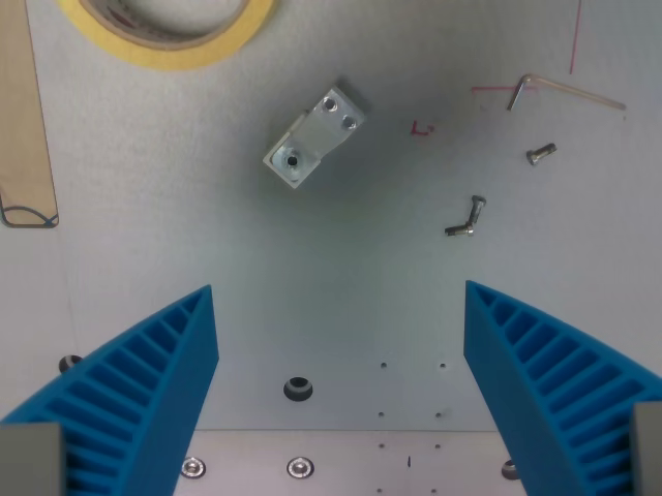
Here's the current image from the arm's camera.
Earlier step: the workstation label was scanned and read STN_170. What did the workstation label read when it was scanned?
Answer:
STN_170
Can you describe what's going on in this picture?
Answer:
A gripper with two blue ribbed fingers is looking down at a grey work surface with holes along its lower part. On the surface are a small silvery metal bracket, a few loose screws and an L-shaped hex key. A roll of yellow tape and a flat brown strip are partly in view at the upper left.
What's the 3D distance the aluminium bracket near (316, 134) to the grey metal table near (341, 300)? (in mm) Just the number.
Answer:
85
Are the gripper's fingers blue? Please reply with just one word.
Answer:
Yes
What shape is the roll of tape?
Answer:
It is a round ring.
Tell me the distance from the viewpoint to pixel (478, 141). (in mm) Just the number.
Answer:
268
